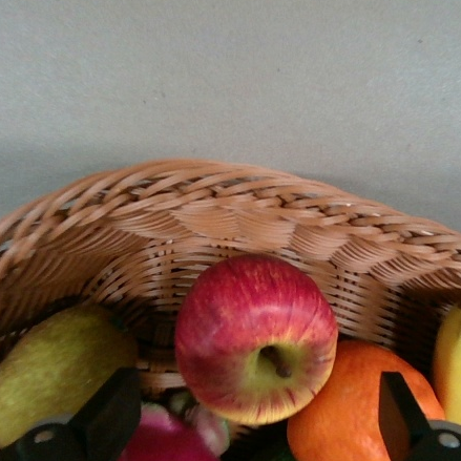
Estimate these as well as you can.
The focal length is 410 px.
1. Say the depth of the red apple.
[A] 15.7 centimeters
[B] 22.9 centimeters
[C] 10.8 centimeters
A
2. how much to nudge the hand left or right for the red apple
0.1 centimeters to the left
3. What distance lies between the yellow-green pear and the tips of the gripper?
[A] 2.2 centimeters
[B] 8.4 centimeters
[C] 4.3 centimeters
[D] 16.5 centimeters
B
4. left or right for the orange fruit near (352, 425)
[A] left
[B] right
B
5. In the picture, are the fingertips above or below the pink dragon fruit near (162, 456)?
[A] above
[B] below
A
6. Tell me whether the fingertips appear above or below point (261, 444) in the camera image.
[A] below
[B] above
B
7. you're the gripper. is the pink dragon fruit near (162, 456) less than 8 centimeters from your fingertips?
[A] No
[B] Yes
B
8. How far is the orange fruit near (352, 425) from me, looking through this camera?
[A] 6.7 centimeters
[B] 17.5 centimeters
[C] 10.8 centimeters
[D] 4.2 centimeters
B
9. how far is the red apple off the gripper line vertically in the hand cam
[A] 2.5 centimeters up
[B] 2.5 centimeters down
A
